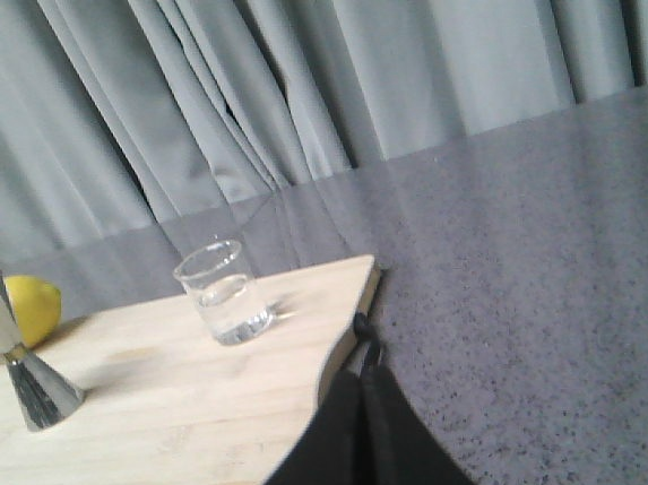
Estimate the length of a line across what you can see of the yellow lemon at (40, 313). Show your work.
Actual size ~ 5.5 cm
Opposite edges: (28, 276), (47, 335)
Size in the image = sqrt((47 - 28)**2 + (335 - 276)**2) = 62 px
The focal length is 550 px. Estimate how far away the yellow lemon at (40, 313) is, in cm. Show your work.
Depth = focal length * actual size / size in the image = 550 * 5.5 / 62 = 48.8 cm
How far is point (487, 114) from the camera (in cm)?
71.3
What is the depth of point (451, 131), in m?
0.733
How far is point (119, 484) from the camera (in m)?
0.289
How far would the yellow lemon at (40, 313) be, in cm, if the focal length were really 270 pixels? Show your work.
Depth = focal length * actual size / size in the image = 270 * 5.5 / 62 = 24.0 cm
